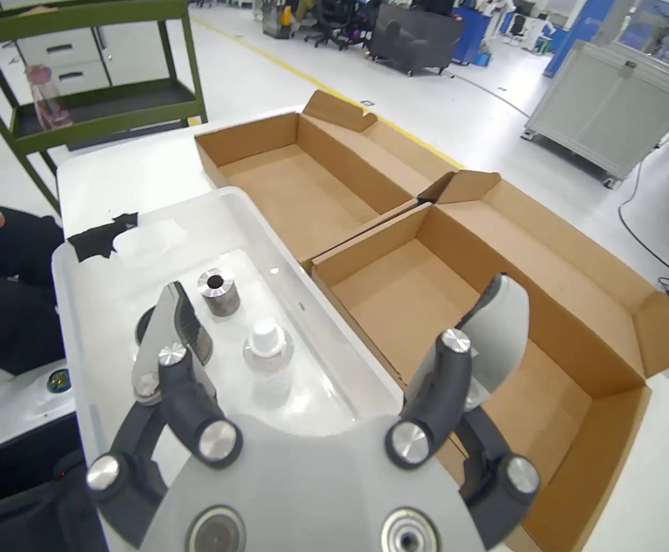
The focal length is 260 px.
In this image, the depth of the spot at pixel x=321, y=276 is roughly 0.309 m.
Between the cylinder @ x=218, y=292 and the green cart @ x=134, y=15, the lens is nearest to the cylinder.
Taking depth into account, the cylinder @ x=218, y=292 and the green cart @ x=134, y=15 are 0.980 m apart.
Depth-wise, of the spot at pixel x=427, y=337 and the spot at pixel x=47, y=264, the nearer is the spot at pixel x=427, y=337.
From where the picture was taken, the spot at pixel x=347, y=49 is about 3.288 m away.
The distance from the camera to the spot at pixel x=502, y=72 comes out to 3.416 m.
